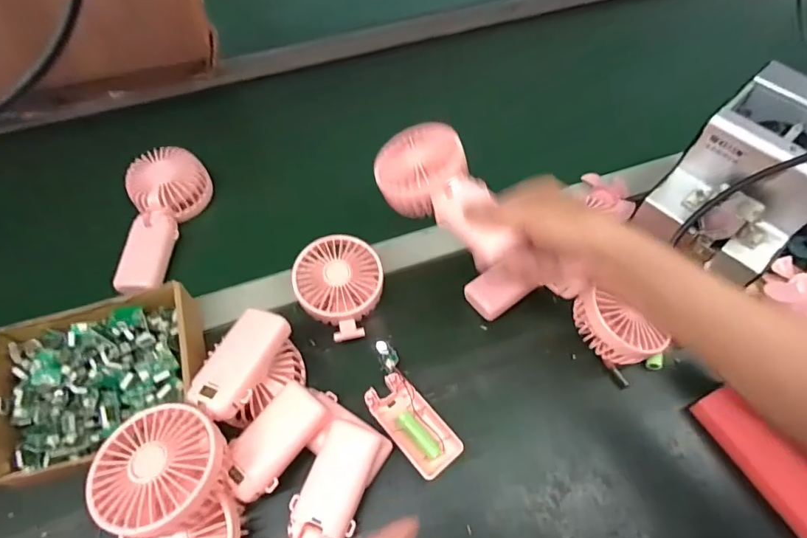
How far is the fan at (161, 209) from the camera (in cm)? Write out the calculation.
Endpoints: (172, 146), (156, 288)
Physical size ≈ 16.1 cm
Size in pixels = √((172 − 156)² + (288 − 146)²) = 143 px
Focal length ≈ 460 px
Depth = focal length × physical size ÷ size in pixels = 460 × 16.1 ÷ 143 = 51.8 cm
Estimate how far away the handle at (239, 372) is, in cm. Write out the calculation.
Endpoints: (278, 314), (205, 412)
Physical size ≈ 10.4 cm
Size in pixels = √((278 − 205)² + (412 − 314)²) = 122 px
Depth = focal length × physical size ÷ size in pixels = 460 × 10.4 ÷ 122 = 39.2 cm
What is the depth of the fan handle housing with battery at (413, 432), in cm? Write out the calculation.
Endpoints: (370, 388), (442, 472)
Physical size ≈ 10.3 cm
Size in pixels = √((442 − 370)² + (472 − 388)²) = 111 px
Depth = focal length × physical size ÷ size in pixels = 460 × 10.3 ÷ 111 = 42.7 cm
